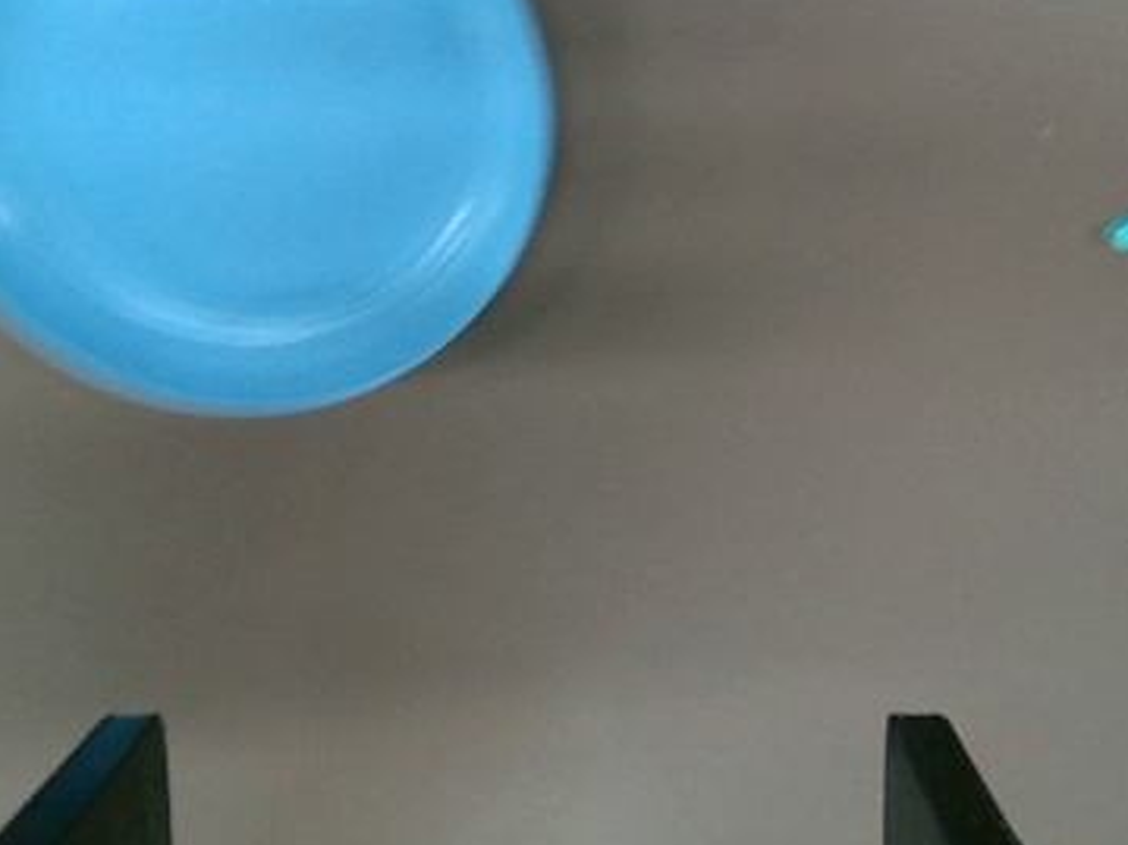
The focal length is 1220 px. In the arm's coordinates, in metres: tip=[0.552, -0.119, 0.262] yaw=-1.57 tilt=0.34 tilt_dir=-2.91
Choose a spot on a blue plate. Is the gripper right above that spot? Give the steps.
Blue plate: pixel (215, 108)
Going straight down, the gripper lands at: (509, 160)
Error right in the image ~ -0.093 m
Error up in the image ~ 0.019 m
Image right, in the arm's axes = (cos(yaw), sin(yaw)) = (cos(-1.57), sin(-1.57)) = (0.001, -1.000)
Image up, in the arm's axes = (-sin(yaw), cos(yaw)) = (1.000, 0.001)
Move = error right * image right + error up * image up = -0.093 * (0.001, -1.000) + 0.019 * (1.000, 0.001) = (0.019, 0.093) m
New position = tip + move = (0.552, -0.119) + (0.019, 0.093) = (0.571, -0.026) m
Distance to move = sqrt(0.019**2 + 0.093**2) = 0.095 m
Lined up (within 0.02 m)? 0.095 >= 0.02, so no
